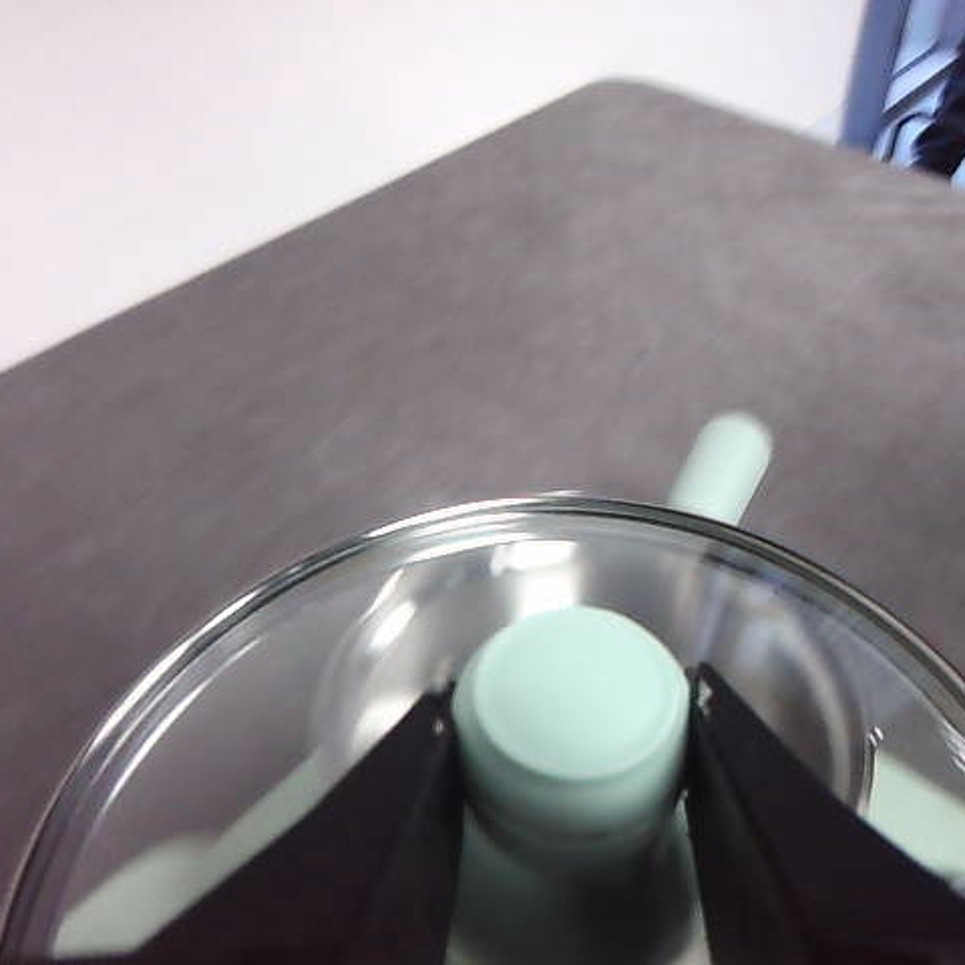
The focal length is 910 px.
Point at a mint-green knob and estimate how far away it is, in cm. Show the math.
Location: (569, 704)
Edges: (554, 612), (596, 848)
Span in pixels = sqrt((596 - 554)^2 + (848 - 612)^2) = 240 px
Physical span ≈ 2.8 cm
Distance from the camera = focal length * physical span / span in pixels = 910 * 2.8 / 240 = 10.6 cm
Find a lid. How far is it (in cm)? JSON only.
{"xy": [266, 704], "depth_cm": 16.9}
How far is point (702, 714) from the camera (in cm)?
10.5
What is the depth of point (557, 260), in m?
0.674
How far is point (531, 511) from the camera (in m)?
0.195
